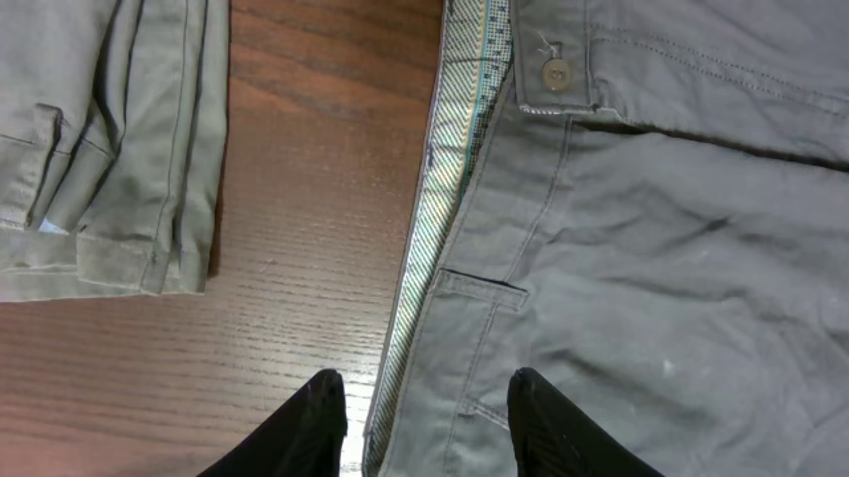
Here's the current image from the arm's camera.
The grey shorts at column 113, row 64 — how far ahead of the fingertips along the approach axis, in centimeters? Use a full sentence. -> Along the tool axis, the grey shorts at column 113, row 64 sits beyond the tool tip by 12.5 centimeters.
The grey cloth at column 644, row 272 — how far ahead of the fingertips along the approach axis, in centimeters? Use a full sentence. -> Along the tool axis, the grey cloth at column 644, row 272 sits beyond the tool tip by 12.7 centimeters.
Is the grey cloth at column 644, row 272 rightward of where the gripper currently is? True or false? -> true
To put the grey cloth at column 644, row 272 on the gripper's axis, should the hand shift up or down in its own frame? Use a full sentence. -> To aim directly at the grey cloth at column 644, row 272, the end effector must shift, in its own frame, down.
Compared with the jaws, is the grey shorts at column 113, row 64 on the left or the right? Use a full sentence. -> For alignment with the grey shorts at column 113, row 64, the direction of travel is left.
